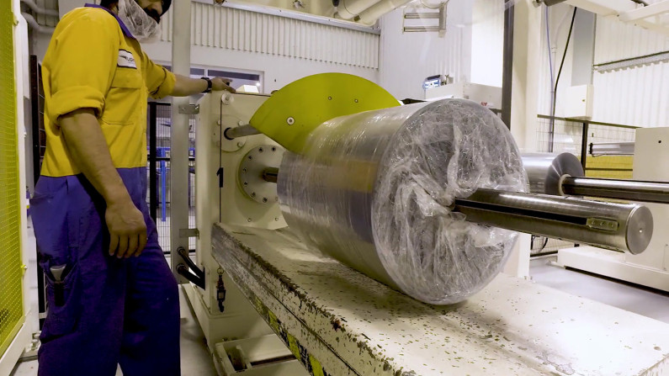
How far are the yellow work jacket at (98, 86) and the machine shaft at (559, 215) from each other? (in cm) Just the number. 143
Depth difference? point (213, 150) vs. the yellow work jacket at (98, 86). (in cm) Just the number. 77
the depth at the plastic wrap on roll at (406, 195)? (in cm) Just the number. 126
dist point (114, 248) to the plastic wrap on roll at (406, 195)? (in cm) Just the number. 104
How far is the machine shaft at (559, 215) from where the picture was taken? (in cm) Just the number. 112
